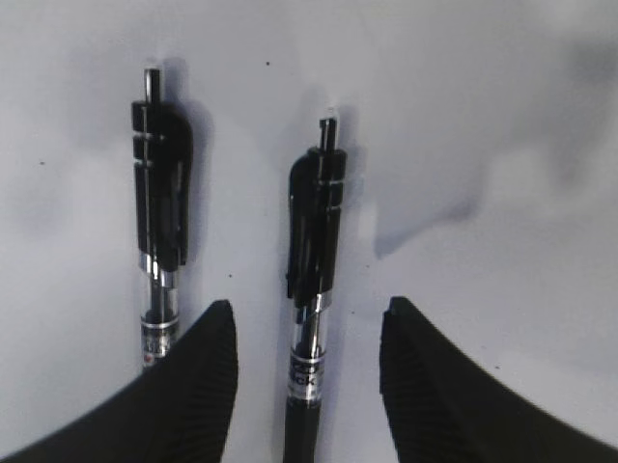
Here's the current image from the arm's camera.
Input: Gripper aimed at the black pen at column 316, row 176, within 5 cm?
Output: yep
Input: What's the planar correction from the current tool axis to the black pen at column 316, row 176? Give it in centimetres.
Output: 0.3 cm to the right, 2.8 cm up
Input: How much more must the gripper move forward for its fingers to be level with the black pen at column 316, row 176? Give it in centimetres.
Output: 2.6 cm
